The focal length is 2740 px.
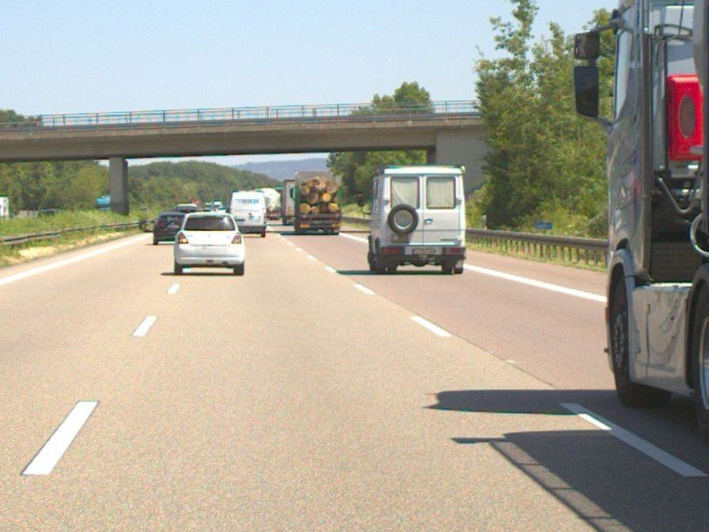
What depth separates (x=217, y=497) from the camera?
14.8 metres

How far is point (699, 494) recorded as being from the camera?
1524 centimetres

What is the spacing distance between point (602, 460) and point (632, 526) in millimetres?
3519

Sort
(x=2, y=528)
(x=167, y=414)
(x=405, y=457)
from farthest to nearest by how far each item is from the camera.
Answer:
(x=167, y=414) → (x=405, y=457) → (x=2, y=528)

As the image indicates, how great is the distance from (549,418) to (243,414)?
2330mm

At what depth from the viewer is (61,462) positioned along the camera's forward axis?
16.6 metres

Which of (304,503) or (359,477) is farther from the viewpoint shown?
(359,477)

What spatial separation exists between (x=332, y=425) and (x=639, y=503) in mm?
5477

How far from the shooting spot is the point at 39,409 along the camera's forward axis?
20.9 metres

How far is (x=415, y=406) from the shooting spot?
21729 millimetres

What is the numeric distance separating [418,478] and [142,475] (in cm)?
162

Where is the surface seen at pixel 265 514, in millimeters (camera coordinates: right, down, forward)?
(-453, 1261, 13970)

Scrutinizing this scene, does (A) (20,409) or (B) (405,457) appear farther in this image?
(A) (20,409)

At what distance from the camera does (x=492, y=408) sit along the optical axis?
21.6 meters

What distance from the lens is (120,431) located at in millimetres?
19198

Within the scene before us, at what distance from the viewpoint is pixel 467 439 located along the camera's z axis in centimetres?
1864

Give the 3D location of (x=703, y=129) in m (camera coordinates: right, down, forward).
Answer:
(2.47, -0.96, 19.51)

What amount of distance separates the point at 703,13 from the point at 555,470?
14.7ft

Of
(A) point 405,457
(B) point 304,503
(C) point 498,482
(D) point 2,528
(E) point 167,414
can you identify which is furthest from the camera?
(E) point 167,414

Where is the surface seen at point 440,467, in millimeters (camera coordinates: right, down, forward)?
(520, 1221, 16699)

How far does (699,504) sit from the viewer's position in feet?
48.0

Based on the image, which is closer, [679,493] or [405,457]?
[679,493]

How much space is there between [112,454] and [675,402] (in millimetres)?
4704
